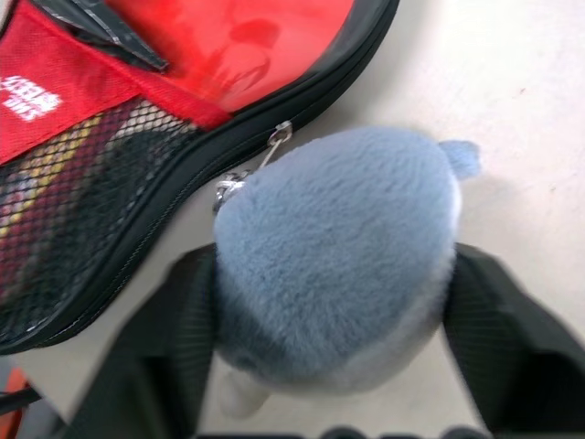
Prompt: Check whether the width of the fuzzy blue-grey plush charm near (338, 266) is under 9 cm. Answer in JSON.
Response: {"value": true}

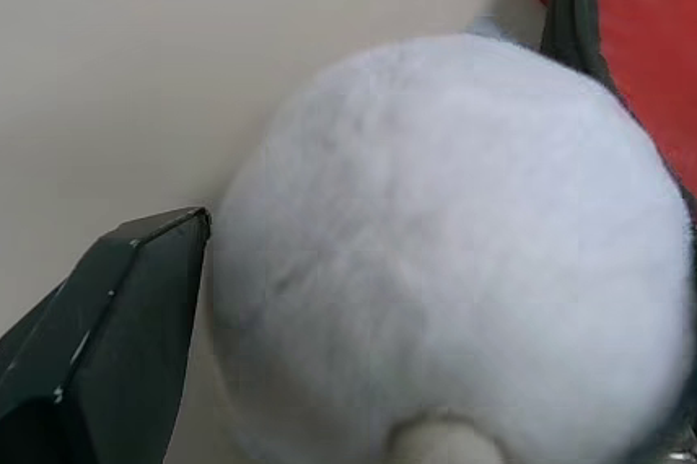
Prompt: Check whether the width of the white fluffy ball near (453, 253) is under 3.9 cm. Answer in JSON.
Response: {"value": false}

